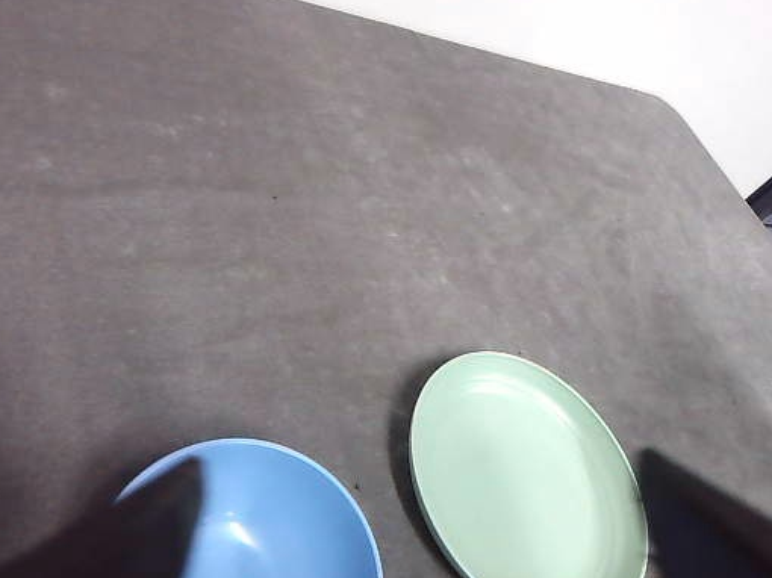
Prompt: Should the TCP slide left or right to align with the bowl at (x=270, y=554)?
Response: left

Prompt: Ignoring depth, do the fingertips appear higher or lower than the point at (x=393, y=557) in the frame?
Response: higher

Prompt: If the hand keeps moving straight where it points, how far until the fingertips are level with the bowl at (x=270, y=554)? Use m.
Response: 0.190 m

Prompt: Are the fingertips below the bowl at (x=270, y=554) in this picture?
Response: no

